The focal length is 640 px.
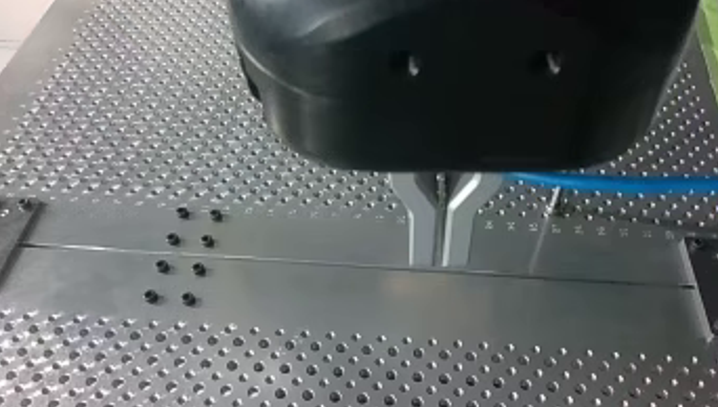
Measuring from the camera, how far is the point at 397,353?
1.605 feet

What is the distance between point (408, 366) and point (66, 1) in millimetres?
651

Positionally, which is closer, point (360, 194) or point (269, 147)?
point (360, 194)

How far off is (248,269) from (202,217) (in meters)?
0.076

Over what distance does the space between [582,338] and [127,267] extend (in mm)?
378

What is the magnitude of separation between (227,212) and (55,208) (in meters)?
0.155

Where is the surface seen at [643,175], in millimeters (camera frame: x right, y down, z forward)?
(275, -27, 605)

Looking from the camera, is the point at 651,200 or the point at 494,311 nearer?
the point at 494,311

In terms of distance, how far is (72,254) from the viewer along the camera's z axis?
0.559 metres

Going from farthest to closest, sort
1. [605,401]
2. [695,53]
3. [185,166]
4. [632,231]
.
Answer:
[695,53], [185,166], [632,231], [605,401]

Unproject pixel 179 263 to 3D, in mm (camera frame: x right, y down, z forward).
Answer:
(-152, 51, 549)

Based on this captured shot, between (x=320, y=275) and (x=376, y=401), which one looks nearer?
(x=376, y=401)

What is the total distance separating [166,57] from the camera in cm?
74.6

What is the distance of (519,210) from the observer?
58.1cm

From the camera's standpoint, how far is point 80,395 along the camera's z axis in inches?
18.57

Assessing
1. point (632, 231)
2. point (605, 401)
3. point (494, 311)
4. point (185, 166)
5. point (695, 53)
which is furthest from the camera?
point (695, 53)

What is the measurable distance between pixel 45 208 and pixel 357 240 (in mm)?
285

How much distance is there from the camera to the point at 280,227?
1.883 feet

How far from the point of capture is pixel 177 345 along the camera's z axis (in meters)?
0.497

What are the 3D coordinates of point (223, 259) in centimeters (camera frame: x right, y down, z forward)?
(-11.6, 4.8, 55.1)

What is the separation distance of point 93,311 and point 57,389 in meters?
0.067

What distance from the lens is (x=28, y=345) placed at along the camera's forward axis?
0.501 m

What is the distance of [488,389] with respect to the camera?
0.464 m
